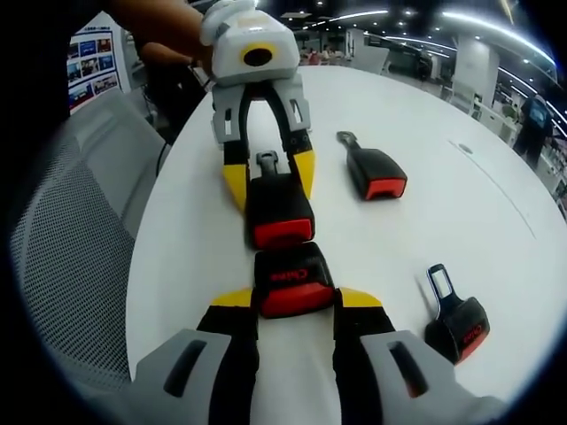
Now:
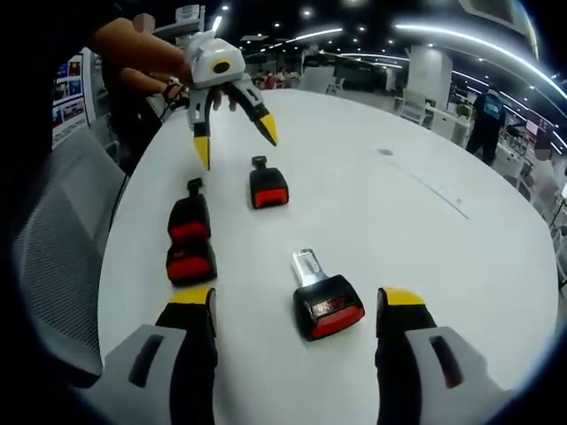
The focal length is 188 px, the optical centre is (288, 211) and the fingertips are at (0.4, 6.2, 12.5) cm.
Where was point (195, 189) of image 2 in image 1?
[269, 165]
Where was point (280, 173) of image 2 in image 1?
[390, 159]
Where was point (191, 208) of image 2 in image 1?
[276, 196]
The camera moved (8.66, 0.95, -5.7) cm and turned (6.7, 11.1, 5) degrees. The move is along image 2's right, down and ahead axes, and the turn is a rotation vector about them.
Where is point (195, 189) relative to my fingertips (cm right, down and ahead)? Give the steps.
Match in image 1: (269, 165)
Lens distortion: too large to triangulate
Estimated depth ≈ 28.8 cm
Right of the camera ≈ -15.7 cm
Down from the camera ≈ -3.8 cm
From the fingertips = (right, down, depth) - fingertips = (-15.7, -3.8, 28.8) - (0.4, 6.2, 12.5) = (-16.1, -10.0, 16.3) cm
Would the fingertips close on that exact spot? no
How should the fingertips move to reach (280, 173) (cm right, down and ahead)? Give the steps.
Match in image 1: (390, 159)
Lens distortion: too large to triangulate
Estimated depth ≈ 27.3 cm
Right of the camera = (x - centre x) × depth / focal length = (280 - 288) × 27.3 / 188 = -1.2 cm
Down from the camera = (y - centre y) × depth / focal length = (173 - 211) × 27.3 / 188 = -5.5 cm
From the fingertips = (right, down, depth) - fingertips = (-1.2, -5.5, 27.3) - (0.4, 6.2, 12.5) = (-1.6, -11.7, 14.8) cm
Would the fingertips close on that exact spot? no
